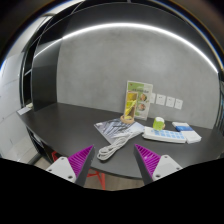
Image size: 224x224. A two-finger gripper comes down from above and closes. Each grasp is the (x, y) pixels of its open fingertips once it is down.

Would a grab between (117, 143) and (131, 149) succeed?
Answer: No

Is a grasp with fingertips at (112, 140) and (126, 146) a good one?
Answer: Yes

